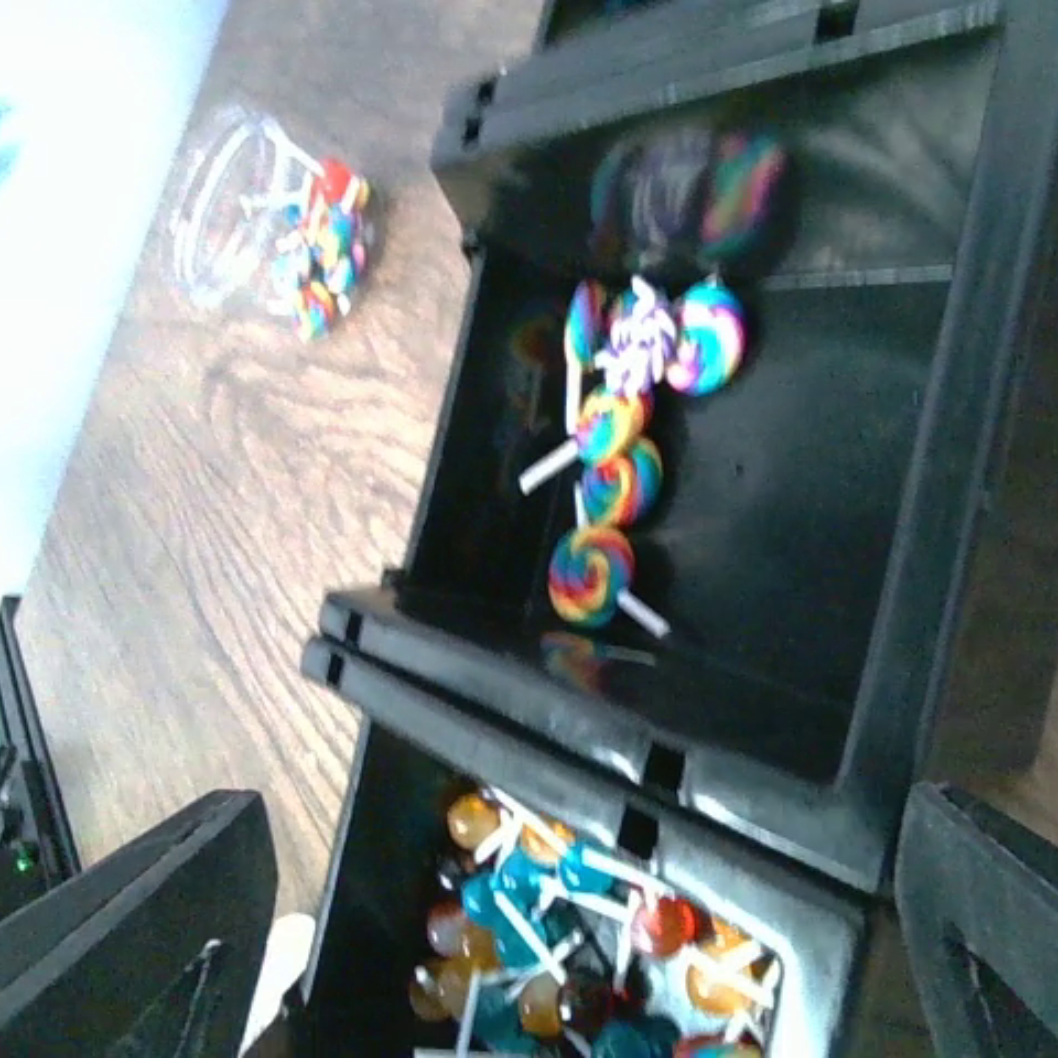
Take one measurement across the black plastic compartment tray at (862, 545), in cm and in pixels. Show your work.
True size ≈ 11.2 cm
Edge pixels: (649, 789), (850, 49)
Size in the image = √((850 − 649)² + (789 − 49)²) = 767 px
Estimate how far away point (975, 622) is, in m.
0.124
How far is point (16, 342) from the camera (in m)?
0.652
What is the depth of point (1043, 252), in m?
0.103
